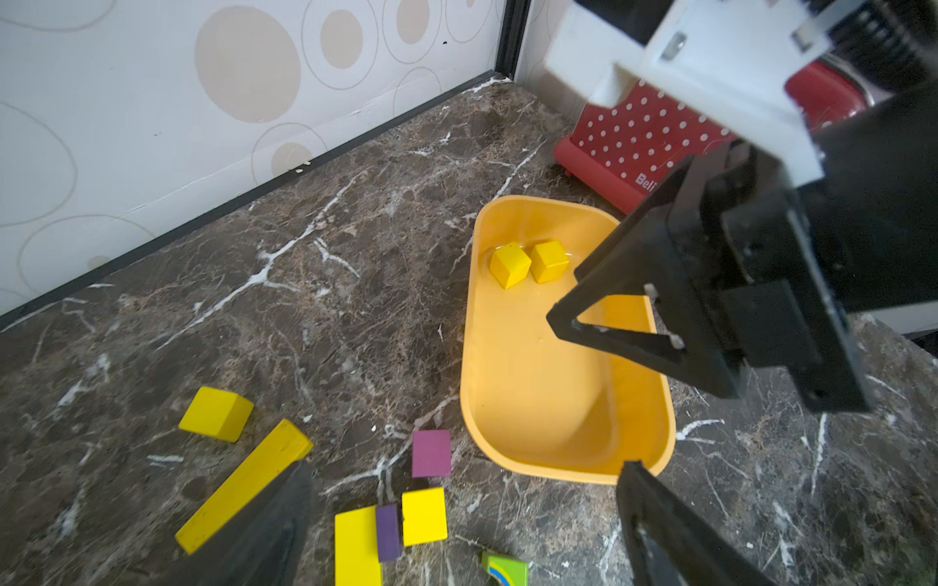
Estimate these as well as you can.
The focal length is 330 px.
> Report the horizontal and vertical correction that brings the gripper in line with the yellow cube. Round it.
Left 1in / down 6in.
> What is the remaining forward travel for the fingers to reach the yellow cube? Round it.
3in.
